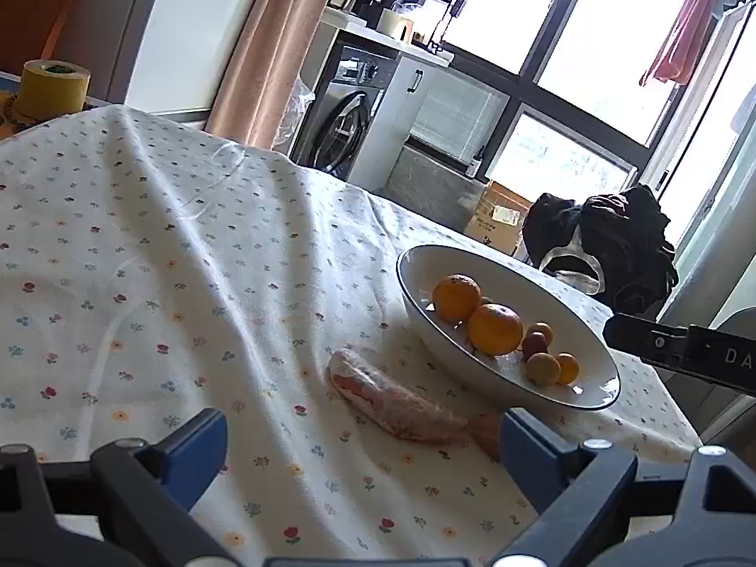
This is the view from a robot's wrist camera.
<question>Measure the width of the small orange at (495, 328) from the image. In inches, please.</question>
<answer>1.7</answer>
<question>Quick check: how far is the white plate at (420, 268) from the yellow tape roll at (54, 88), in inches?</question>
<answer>16.5</answer>
